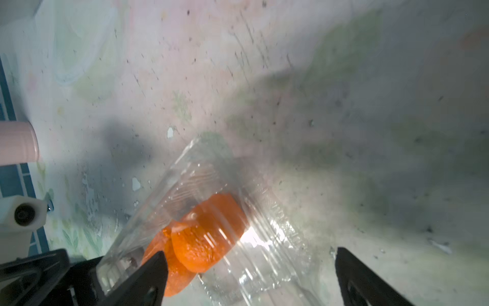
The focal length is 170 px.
the surface at (305, 180)–the surface at (273, 116) distance = 5.2 cm
the surface at (305, 180) depth estimate = 13.0 cm
more distant of the surface at (124, 41) / the surface at (304, 13) = The surface at (124, 41)
closer to camera (the surface at (161, 135) vs the surface at (358, 43)) = The surface at (358, 43)
the surface at (97, 195) depth from viewpoint = 29.3 cm
Euclidean the surface at (161, 135)–the surface at (124, 41) = 11.6 cm
the surface at (273, 116) depth from viewpoint = 13.4 cm
